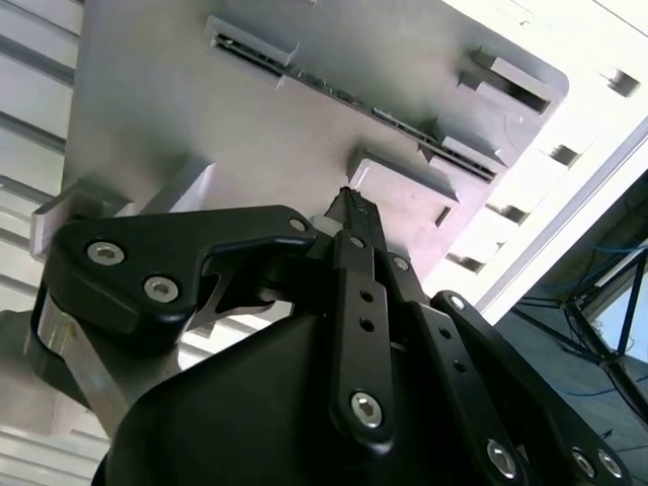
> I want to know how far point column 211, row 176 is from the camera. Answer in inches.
~8.6 inches
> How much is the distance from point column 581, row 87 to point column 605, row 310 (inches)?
~47.6 inches
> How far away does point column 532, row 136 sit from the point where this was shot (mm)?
~198 millimetres
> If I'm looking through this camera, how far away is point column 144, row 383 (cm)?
~7.0 centimetres
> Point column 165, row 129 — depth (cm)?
~20.6 centimetres
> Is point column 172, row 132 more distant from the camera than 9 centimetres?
yes
